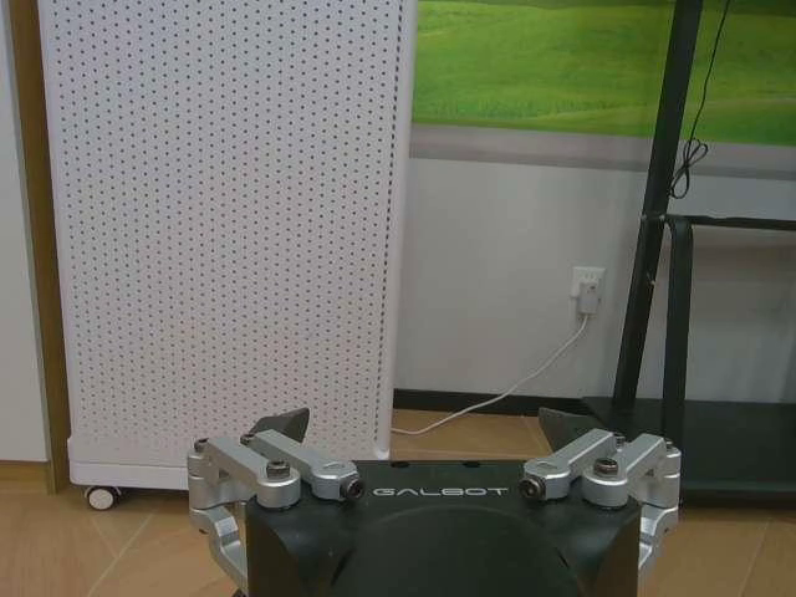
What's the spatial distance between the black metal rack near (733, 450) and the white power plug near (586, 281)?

0.512 m

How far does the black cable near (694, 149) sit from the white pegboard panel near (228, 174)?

1.111 m

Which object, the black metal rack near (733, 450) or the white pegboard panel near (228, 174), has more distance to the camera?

the black metal rack

